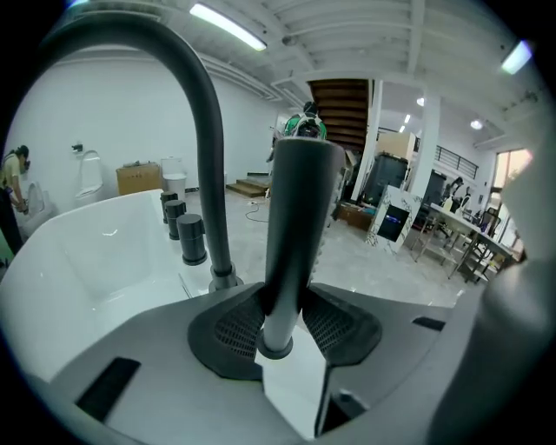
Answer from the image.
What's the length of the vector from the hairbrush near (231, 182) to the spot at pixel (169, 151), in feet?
can't see any hairbrush
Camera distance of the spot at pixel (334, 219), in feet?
about 7.2 feet
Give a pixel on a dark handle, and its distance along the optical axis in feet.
(297, 218), 0.2 feet
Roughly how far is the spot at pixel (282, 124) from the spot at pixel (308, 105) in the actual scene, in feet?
about 9.8 feet
